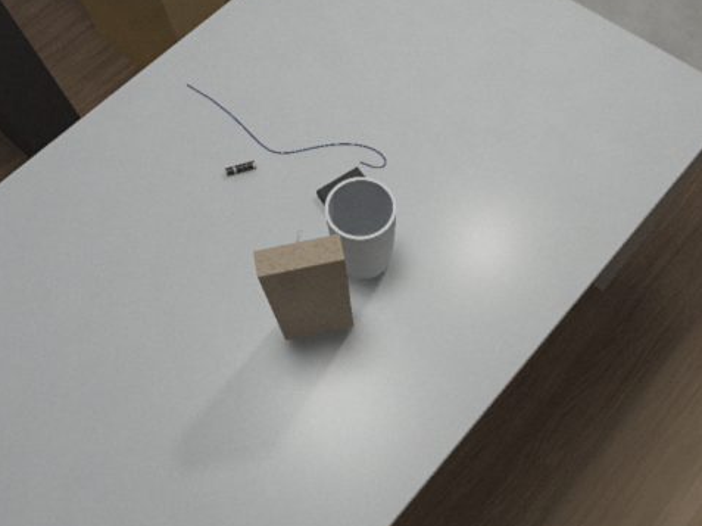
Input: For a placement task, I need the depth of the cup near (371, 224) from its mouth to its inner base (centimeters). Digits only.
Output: 13.8
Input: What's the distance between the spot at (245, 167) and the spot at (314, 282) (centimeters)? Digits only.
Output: 35.4
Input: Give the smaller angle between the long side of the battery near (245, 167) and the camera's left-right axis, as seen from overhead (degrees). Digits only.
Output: 16
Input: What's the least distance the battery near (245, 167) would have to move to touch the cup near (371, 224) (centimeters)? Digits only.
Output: 19.1
